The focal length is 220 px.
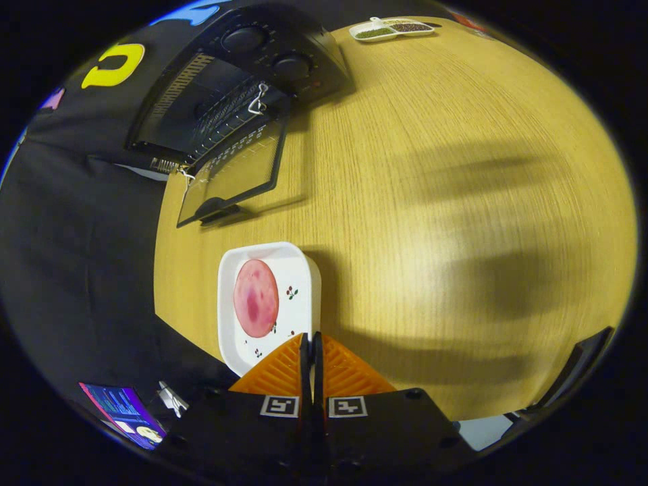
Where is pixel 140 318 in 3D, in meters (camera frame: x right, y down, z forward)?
(-0.806, 0.372, 0.661)

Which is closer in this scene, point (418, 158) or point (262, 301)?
point (418, 158)

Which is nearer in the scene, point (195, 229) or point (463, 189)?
point (463, 189)

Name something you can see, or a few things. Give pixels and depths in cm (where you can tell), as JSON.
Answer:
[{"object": "small white divided dish", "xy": [393, 28]}, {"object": "black toaster oven", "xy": [217, 101]}, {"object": "white square plate", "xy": [297, 279], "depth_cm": 17.6}, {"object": "wooden table", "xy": [453, 202], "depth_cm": 13.7}]

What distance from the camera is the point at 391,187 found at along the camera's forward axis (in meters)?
0.17

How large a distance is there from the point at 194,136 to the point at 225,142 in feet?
0.51

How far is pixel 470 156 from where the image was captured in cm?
12.7

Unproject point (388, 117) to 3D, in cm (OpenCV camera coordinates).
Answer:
(6.0, -13.3, 16.7)

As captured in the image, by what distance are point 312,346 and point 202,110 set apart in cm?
50.4

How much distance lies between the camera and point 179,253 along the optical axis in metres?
0.42

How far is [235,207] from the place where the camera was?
0.24m

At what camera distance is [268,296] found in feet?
0.63

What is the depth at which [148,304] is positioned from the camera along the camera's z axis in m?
0.71

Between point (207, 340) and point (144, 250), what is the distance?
0.76 metres

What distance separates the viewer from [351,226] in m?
0.18

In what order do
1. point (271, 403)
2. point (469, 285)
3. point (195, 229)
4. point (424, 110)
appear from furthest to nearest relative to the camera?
point (195, 229), point (424, 110), point (469, 285), point (271, 403)

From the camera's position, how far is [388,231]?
165 mm

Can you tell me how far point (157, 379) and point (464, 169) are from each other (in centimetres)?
126.5
